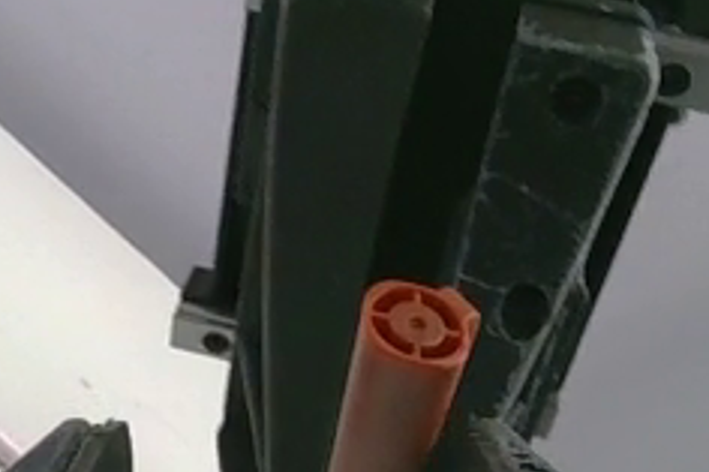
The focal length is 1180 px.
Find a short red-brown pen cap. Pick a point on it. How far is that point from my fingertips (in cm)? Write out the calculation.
Where the fingertips would meet: pixel (290, 443), depth ~ 14.9 cm
Short red-brown pen cap: pixel (419, 332), depth ~ 13.5 cm
Forward = object depth - fingertip depth = 13.5 - 14.9 = -1.4 cm
Right of the fingertips ~ 1.5 cm
Down from the fingertips ~ -1.4 cm
Distance = sqrt(forward**2 + right**2 + down**2) = sqrt((-1.4)**2 + 1.5**2 + (-1.4)**2) = 2.5 cm
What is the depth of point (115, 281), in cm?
64.3
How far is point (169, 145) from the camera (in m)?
0.707
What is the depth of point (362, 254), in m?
0.177
